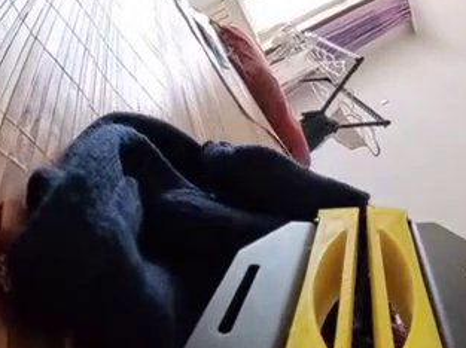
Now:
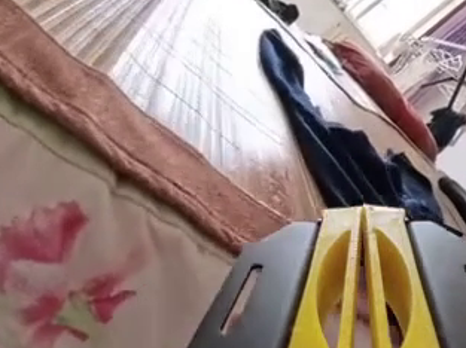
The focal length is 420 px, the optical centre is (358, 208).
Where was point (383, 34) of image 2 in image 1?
[266, 20]
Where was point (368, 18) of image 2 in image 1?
[254, 0]
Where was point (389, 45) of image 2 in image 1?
[270, 32]
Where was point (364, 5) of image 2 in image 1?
out of view
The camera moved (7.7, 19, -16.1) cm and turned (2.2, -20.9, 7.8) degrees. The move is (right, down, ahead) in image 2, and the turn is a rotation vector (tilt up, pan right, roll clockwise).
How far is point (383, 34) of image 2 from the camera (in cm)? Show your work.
Same point in image 1: (266, 20)
Lens distortion: too large to triangulate
Depth by eye ≈ 606.2 cm
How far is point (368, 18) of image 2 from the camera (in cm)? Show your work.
Same point in image 1: (254, 0)
Lens distortion: too large to triangulate
Depth by eye ≈ 590.4 cm
